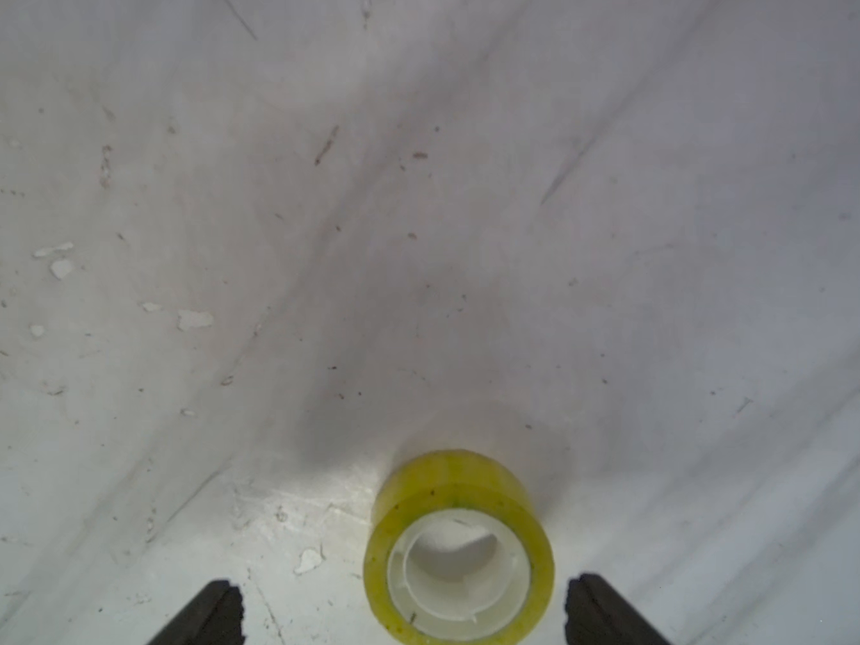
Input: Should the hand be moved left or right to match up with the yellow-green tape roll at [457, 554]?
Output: The yellow-green tape roll at [457, 554]? right.
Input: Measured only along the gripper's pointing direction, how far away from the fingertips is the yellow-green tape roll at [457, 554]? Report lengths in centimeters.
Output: 2.5cm in the pointing direction.
